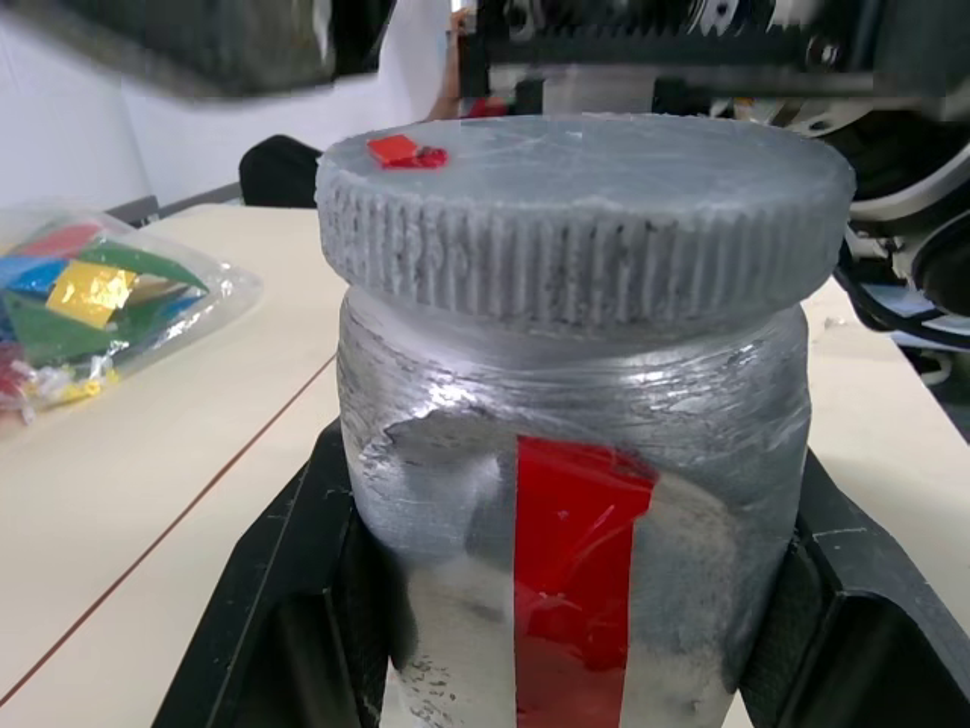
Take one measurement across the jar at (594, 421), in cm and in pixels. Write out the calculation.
Real size ≈ 4.8 cm
Edges: (341, 421), (808, 421)
Size in the image = 808 - 341 = 467 px
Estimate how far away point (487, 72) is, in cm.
9.3
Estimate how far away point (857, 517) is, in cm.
6.4
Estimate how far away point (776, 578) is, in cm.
6.3
